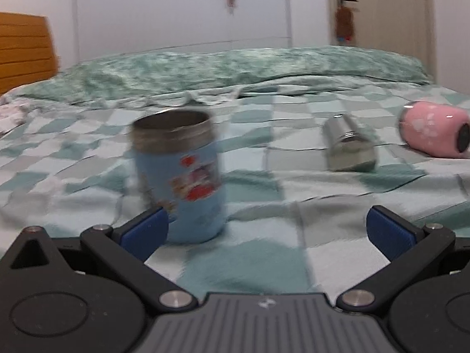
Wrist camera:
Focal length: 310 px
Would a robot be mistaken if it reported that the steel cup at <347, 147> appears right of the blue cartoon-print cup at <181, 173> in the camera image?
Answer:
No
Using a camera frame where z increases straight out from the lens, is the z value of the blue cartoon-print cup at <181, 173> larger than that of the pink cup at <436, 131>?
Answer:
No
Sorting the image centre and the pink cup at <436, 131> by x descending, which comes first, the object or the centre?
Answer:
The object
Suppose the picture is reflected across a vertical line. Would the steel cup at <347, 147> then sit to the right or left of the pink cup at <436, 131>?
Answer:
Right
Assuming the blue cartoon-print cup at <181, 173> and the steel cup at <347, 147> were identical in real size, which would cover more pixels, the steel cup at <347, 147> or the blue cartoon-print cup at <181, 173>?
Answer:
The blue cartoon-print cup
